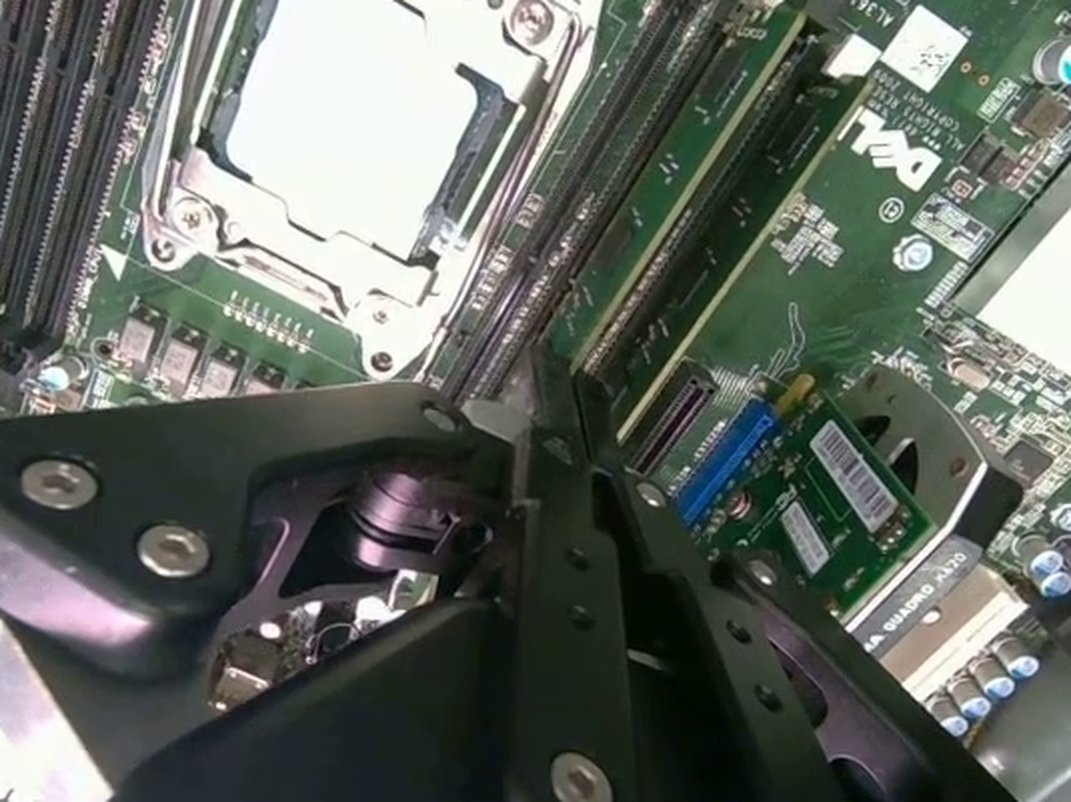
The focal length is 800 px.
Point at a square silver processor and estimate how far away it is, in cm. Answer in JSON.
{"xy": [397, 101], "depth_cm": 16.0}
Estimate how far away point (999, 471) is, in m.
0.128
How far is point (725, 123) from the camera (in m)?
0.149
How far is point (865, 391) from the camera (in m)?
0.165
